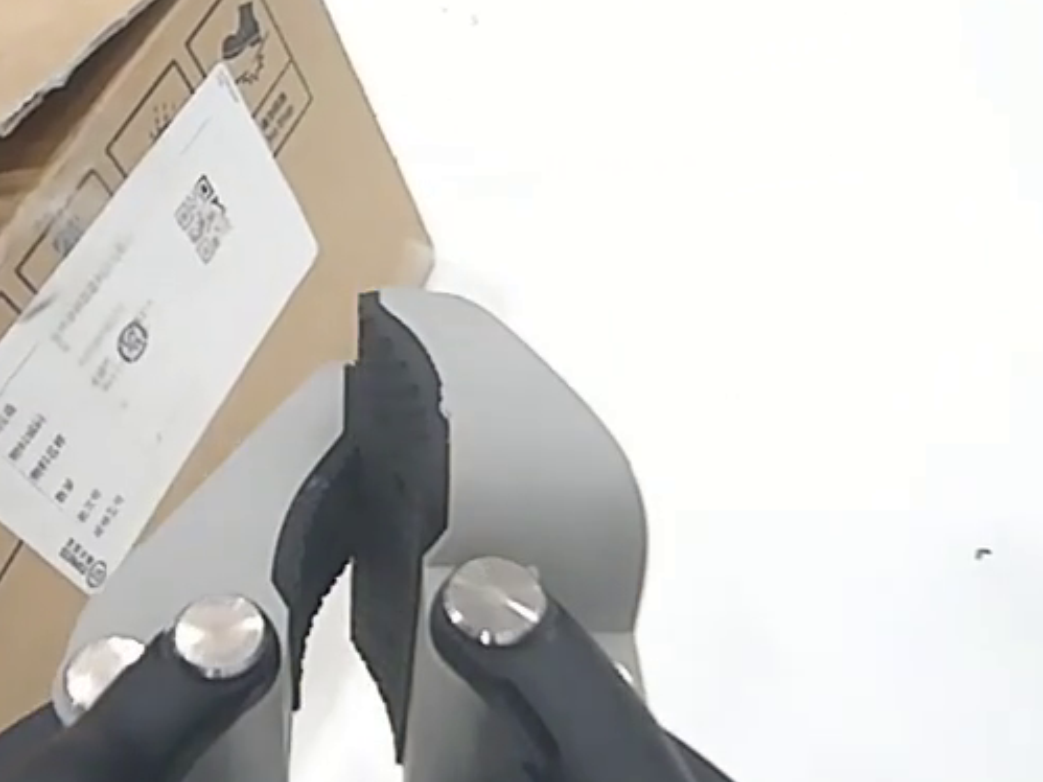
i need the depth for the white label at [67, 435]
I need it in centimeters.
25.2cm
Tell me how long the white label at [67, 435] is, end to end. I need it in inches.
5.0in
